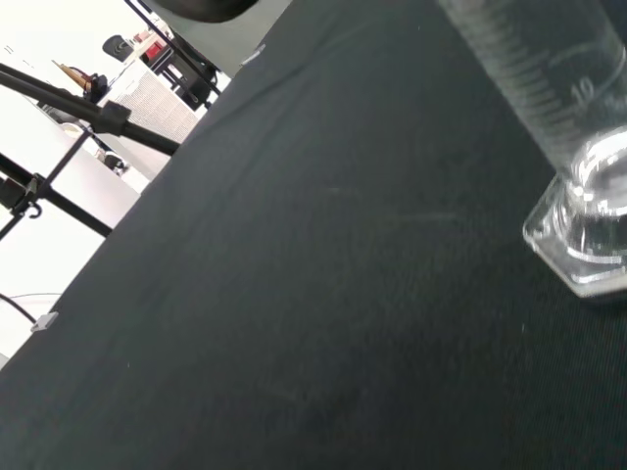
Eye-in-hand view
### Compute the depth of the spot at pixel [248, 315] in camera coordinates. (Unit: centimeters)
The depth is 28.3 cm.

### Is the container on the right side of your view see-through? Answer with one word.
Yes

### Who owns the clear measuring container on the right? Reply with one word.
Unknown

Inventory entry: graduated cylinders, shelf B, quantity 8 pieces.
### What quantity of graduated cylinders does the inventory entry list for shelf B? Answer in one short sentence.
The entry lists 8 pieces.

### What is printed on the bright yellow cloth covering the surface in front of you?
The cloth covering the surface is black, not bright yellow, and no print is visible on it.

